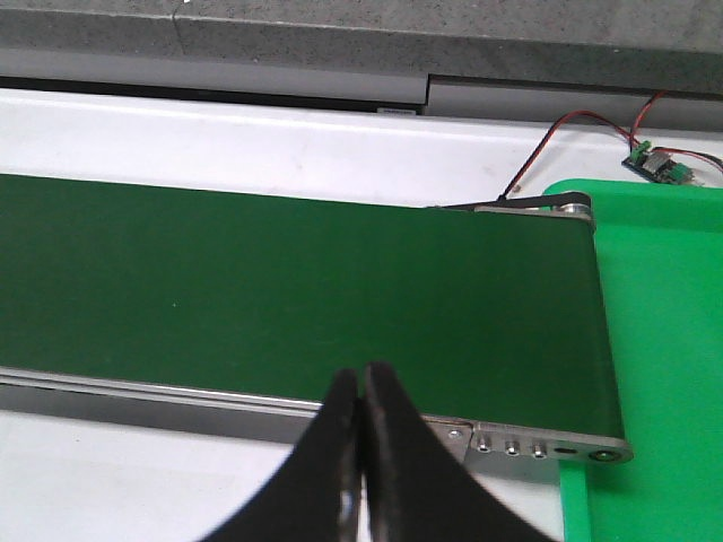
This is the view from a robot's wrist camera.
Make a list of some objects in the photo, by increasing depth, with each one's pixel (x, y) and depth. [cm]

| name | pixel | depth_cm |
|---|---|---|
| green tray | [660, 247] | 44.0 |
| small green circuit board | [656, 166] | 48.5 |

